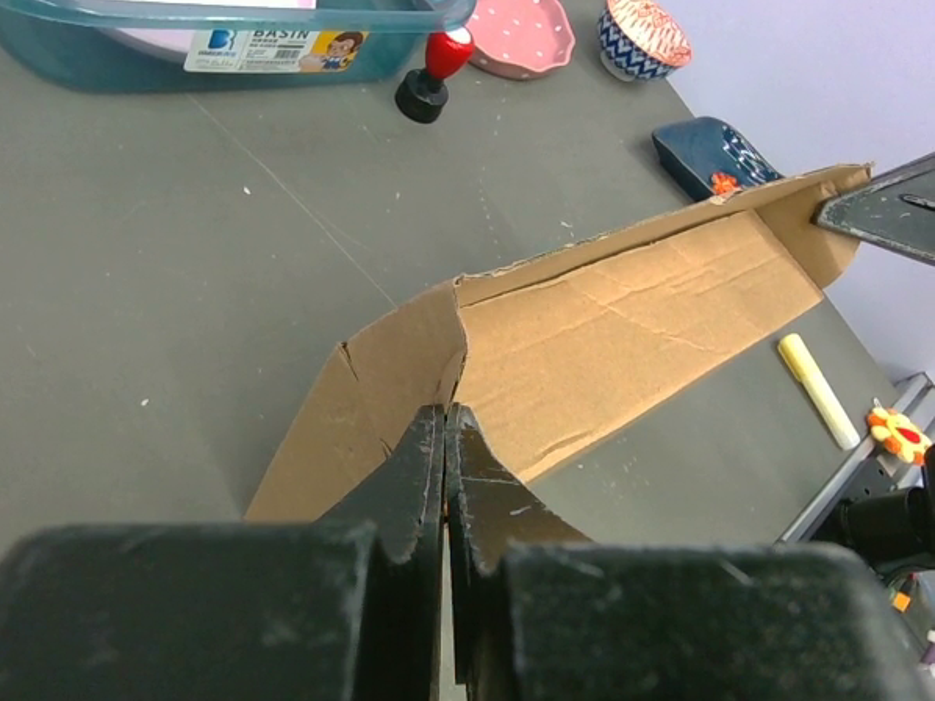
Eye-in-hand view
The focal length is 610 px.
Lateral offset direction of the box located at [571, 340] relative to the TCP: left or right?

right

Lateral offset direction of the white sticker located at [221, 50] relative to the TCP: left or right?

left

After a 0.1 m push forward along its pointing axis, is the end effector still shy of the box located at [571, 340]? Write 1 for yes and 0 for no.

0

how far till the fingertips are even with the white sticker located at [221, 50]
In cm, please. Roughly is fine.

30 cm

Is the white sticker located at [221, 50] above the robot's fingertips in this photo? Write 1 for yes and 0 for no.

1

